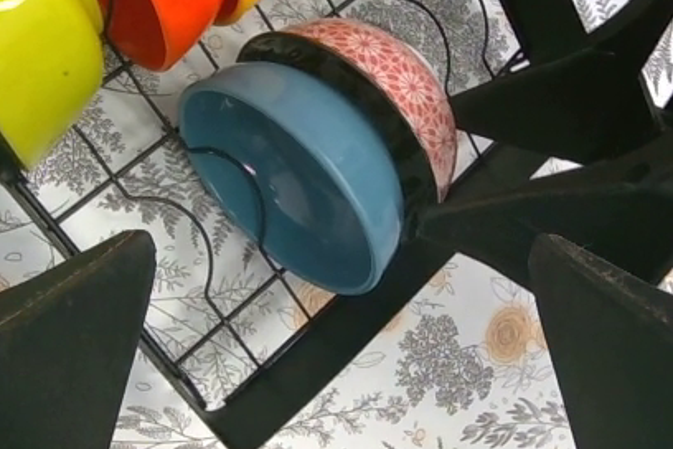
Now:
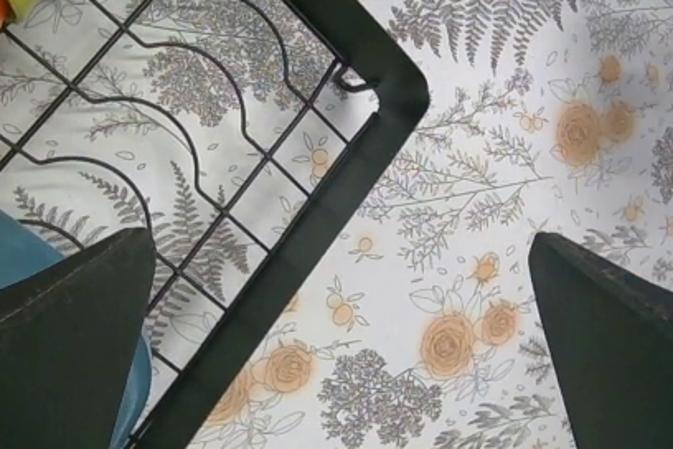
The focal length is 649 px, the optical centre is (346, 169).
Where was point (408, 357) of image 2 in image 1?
[476, 334]
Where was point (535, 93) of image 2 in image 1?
hidden
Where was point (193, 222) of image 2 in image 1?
hidden
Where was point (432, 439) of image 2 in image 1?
[476, 416]
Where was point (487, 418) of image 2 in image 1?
[521, 412]
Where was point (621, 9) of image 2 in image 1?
out of view
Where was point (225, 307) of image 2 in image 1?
hidden
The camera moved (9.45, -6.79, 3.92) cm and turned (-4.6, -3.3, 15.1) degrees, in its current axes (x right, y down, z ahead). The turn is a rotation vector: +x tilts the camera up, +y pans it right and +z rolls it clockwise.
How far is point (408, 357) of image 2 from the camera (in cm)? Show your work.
In image 1: (476, 334)
Lens distortion: small
Without the rotation = (476, 334) rotated by (4.6, 3.3, -15.1) degrees = (545, 238)
Parallax in x = 545 − 408 = 137 px
Pixels from centre = 545 − 346 = 199 px
Depth = (focal length × move right − pixels from centre × move ahead) ÷ parallax = (649 × 9.45 − 199 × 3.92) ÷ 137 = (6133.05 − 780.08) ÷ 137 = 5352.97 ÷ 137 = 39.1 cm
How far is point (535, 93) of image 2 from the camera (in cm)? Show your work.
In image 1: hidden, so can't triangulate
Depth by eye ≈ 43.1 cm
